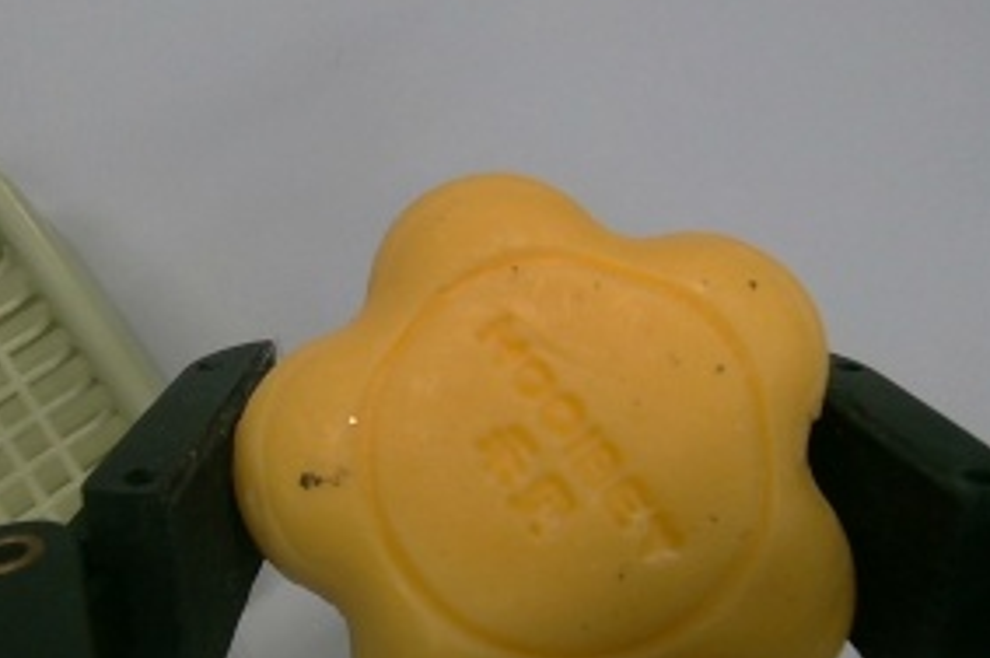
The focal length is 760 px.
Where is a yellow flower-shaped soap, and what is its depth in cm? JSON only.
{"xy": [526, 481], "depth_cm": 6.6}
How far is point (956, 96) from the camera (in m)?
0.24
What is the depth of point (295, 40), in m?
0.24
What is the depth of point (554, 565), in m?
0.07
